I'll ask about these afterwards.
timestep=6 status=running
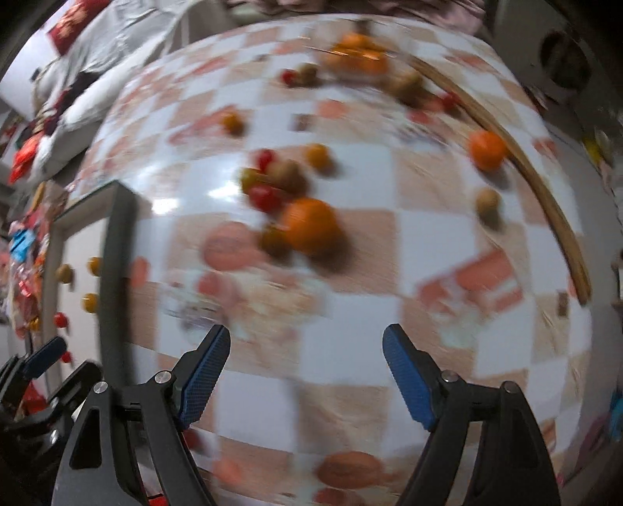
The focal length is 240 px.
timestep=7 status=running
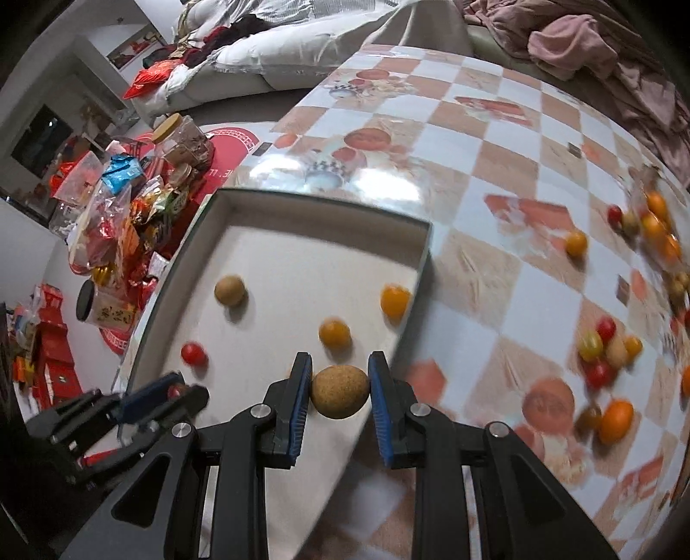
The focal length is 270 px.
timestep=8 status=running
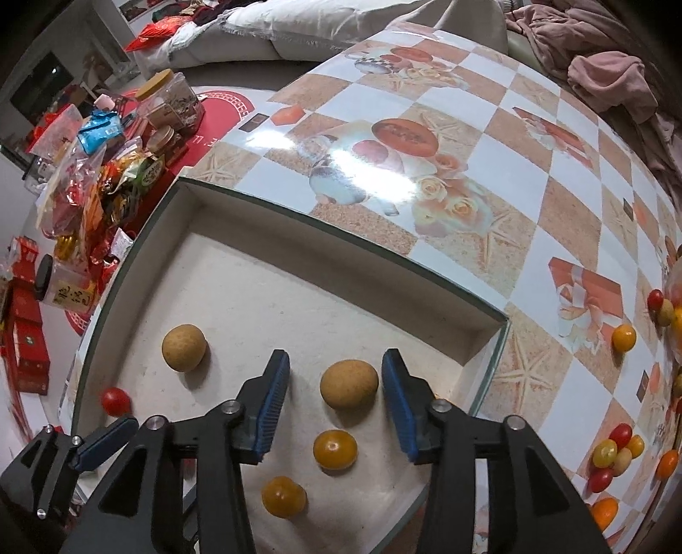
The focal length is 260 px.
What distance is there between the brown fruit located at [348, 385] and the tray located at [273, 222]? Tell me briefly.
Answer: 0.093 m
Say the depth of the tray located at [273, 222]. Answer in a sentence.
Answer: The camera is 0.139 m from the tray located at [273, 222].
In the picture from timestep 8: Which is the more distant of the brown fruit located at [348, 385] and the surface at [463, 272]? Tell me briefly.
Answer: the surface at [463, 272]
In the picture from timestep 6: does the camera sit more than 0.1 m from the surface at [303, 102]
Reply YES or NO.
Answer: YES
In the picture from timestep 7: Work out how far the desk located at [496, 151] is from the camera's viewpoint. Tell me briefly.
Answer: Roughly 0.210 m from the viewpoint.
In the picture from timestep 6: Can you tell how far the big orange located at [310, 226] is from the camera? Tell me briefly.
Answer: 0.146 m from the camera.
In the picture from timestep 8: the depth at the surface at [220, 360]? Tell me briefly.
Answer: About 0.139 m.
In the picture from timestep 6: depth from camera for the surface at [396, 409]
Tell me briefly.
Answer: 0.141 m, roughly.
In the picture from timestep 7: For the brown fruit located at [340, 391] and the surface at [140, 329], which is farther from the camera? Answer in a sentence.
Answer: I'd go with the surface at [140, 329].
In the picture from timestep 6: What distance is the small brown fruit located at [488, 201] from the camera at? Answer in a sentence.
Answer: The depth is 0.140 m.
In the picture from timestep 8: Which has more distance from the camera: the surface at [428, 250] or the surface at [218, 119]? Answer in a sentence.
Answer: The surface at [218, 119] is the more distant one.
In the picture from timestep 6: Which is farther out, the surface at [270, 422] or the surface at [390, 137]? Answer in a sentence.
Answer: The surface at [390, 137] lies farther out.
